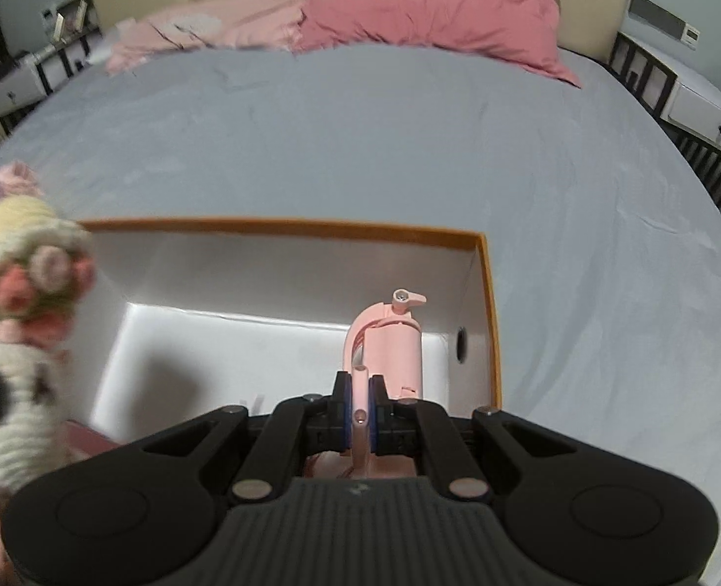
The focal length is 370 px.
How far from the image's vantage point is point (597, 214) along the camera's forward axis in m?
0.384

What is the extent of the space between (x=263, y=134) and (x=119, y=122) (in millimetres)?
349

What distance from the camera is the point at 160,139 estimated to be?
48.5cm

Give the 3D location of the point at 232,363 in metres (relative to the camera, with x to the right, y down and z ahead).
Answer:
(-0.101, 0.055, 0.275)

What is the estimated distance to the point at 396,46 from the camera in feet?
2.307

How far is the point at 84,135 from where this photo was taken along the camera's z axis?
53.2 centimetres

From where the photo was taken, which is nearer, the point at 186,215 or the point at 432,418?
the point at 432,418

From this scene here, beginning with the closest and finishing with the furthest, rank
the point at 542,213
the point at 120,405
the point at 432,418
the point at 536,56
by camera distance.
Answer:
1. the point at 432,418
2. the point at 120,405
3. the point at 542,213
4. the point at 536,56

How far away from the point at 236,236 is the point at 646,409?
0.359 m

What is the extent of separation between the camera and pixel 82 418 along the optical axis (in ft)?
0.771

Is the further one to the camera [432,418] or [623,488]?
[432,418]

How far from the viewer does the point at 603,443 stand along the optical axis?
0.231 m

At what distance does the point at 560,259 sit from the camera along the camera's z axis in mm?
341

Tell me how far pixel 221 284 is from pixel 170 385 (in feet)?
0.317

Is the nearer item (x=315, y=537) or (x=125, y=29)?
(x=315, y=537)

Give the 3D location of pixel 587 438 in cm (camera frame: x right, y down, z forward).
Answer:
(18.0, 11.6, 23.5)

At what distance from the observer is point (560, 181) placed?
0.418m

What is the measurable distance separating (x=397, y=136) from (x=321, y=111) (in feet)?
0.434

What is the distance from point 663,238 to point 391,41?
27.56 inches

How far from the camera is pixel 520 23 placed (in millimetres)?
674

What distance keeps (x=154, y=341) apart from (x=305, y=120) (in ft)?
1.222

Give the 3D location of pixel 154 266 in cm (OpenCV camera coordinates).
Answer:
(-15.5, -2.0, 24.7)

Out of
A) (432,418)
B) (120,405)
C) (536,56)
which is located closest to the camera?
(432,418)
